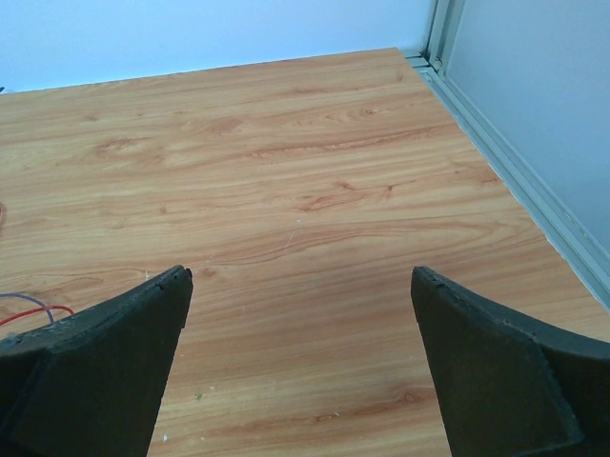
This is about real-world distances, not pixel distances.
**What's the spatial distance between point (384, 130) and point (322, 200)? A rough figure will do.**
12 cm

**What's the spatial distance between point (165, 375) and point (456, 188)? A rough figure will do.**
29 cm

**What's the spatial distance between point (45, 134) and point (82, 440)? A rough figure will do.**
43 cm

